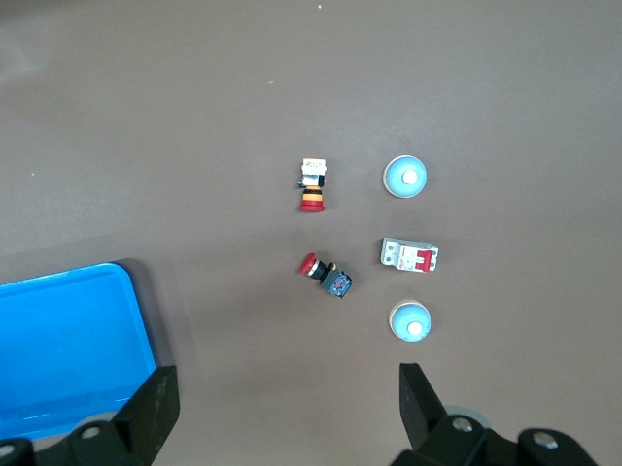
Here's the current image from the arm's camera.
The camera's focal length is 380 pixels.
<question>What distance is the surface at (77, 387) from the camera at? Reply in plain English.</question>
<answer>The distance from the camera to the surface at (77, 387) is 63.2 cm.</answer>
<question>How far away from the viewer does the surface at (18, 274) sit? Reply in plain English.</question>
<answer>The surface at (18, 274) has a depth from the camera of 61.3 cm.</answer>
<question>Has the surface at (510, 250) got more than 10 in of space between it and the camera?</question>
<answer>yep</answer>
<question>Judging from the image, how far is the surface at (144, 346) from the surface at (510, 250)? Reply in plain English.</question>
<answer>A string stretched from the surface at (144, 346) to the surface at (510, 250) would measure 59.5 cm.</answer>
